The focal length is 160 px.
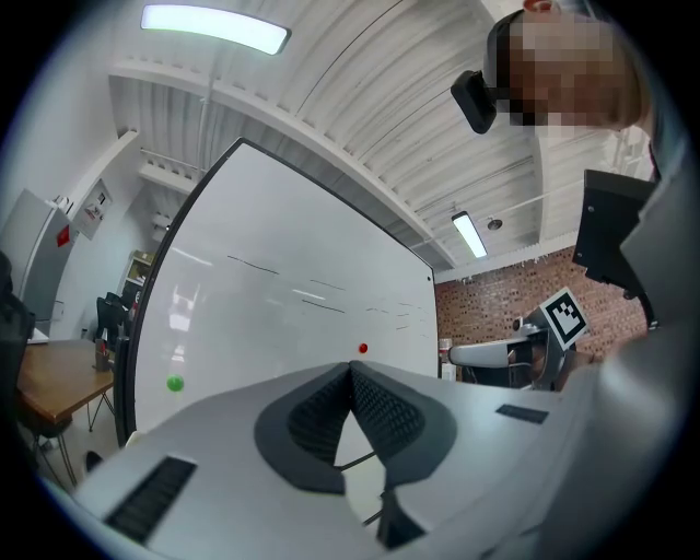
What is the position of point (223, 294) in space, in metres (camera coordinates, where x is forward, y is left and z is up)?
(0.316, 0.289, -0.039)

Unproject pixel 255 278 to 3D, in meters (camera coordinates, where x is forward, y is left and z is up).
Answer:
(0.375, 0.239, -0.002)

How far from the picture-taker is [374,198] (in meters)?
2.277

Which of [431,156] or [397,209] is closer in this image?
[431,156]

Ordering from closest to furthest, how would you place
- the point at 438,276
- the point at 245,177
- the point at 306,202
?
the point at 245,177, the point at 306,202, the point at 438,276

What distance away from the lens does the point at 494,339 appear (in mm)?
2551

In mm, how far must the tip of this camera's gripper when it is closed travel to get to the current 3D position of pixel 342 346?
424

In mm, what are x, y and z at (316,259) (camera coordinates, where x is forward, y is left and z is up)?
(515, 112, 57)

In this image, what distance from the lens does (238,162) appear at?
0.390 m

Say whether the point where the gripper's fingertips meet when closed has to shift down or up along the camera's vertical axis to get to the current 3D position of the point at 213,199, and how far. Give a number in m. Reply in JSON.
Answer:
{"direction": "up", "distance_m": 0.257}

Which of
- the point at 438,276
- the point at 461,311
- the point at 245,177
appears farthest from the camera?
the point at 438,276

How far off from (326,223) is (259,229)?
0.795ft

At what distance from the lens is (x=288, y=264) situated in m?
0.445

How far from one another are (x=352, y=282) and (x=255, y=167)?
0.514 metres

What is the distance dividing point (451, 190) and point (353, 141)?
1485 mm

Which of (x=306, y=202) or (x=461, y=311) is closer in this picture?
(x=306, y=202)

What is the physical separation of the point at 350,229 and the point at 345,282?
23.7 centimetres

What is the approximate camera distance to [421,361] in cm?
80.8

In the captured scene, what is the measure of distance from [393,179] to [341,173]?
26.77 inches

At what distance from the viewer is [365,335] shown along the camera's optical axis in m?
0.577

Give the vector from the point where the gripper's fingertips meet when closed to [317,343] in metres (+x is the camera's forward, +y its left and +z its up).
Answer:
(0.335, 0.105, -0.136)

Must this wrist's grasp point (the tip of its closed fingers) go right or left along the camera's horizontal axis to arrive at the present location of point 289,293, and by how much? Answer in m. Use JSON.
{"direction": "left", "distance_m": 0.177}

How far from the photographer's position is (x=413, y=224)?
94.88 inches

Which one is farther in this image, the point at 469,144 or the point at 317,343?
the point at 469,144

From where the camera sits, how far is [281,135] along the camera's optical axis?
142.0 cm

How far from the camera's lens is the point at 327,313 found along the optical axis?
0.494m

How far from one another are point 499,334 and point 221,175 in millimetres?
4176
